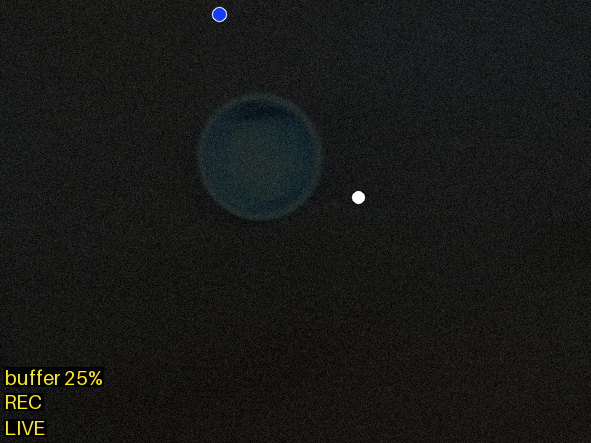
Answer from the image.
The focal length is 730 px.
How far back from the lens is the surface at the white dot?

Approx. 0.614 m.

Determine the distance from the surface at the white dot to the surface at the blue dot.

Approx. 0.188 m.

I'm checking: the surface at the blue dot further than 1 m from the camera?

Nope.

